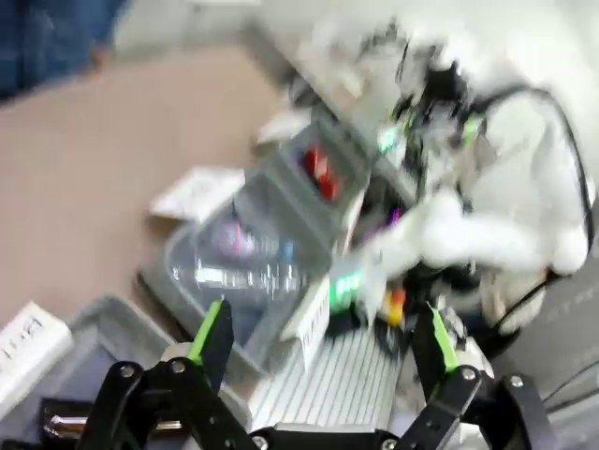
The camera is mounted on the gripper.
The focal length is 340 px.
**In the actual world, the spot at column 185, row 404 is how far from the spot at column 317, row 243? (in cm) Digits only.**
57.2

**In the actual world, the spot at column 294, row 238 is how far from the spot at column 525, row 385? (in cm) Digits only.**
59.5

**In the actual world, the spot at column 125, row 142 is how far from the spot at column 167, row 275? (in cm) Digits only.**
30.4

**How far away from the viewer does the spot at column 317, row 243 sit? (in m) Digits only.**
0.648

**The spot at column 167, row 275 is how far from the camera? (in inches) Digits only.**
15.8

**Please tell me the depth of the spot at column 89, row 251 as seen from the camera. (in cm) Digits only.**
41.9

